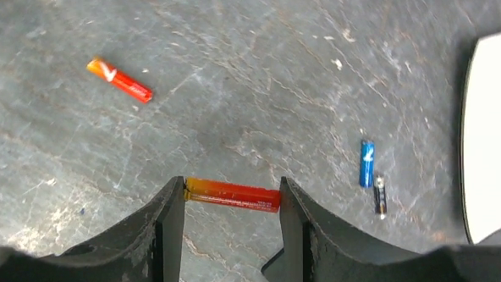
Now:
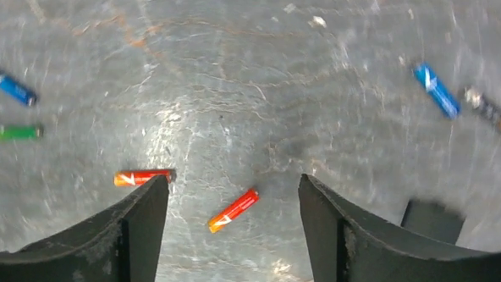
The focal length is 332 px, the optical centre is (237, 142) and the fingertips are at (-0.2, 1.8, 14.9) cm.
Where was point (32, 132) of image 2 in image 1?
out of view
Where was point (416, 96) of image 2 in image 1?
[353, 161]
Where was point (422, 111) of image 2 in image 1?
[349, 173]
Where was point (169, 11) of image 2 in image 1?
out of view
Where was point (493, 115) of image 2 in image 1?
[381, 200]
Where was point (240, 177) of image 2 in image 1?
[207, 139]
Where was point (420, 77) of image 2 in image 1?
[363, 150]
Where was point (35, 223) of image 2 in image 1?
out of view
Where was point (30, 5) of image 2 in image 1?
out of view
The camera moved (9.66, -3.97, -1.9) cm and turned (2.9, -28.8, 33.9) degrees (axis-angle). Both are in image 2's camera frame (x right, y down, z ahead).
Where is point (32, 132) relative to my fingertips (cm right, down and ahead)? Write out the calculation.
In image 1: out of view, so can't triangulate
Depth ≈ 25.4 cm
Right of the camera = (x − centre x) × depth / focal length = (32 − 237) × 25.4 / 332 = -15.7 cm
Down from the camera = (y − centre y) × depth / focal length = (132 − 142) × 25.4 / 332 = -0.8 cm
Offset = (right, down, depth) − fingertips = (-15.7, -0.8, 25.4) − (-0.2, 1.8, 14.9) = (-15.5, -2.6, 10.5) cm
Between the fingers? no
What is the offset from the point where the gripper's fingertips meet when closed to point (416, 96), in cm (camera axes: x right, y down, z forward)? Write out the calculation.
In image 1: (353, 161)
Lens distortion: small
Corrected for the turn = (353, 161) rotated by (-2.9, 28.8, -33.9) degrees = (584, 31)
Parallax in x = 584 − 416 = 168 px
Pixels from centre = 584 − 237 = 347 px
Depth = (focal length × move right − pixels from centre × move ahead) / parallax = (332 × 9.66 − 347 × (-1.9)) / 168 = (3207.12 − (-659.3)) / 168 = 3866.42 / 168 = 23.0 cm
Right of the camera ≈ 12.6 cm
Down from the camera ≈ -3.3 cm
Offset = (right, down, depth) − fingertips = (12.6, -3.3, 23.0) − (-0.2, 1.8, 14.9) = (12.8, -5.1, 8.1) cm
Between the fingers? no
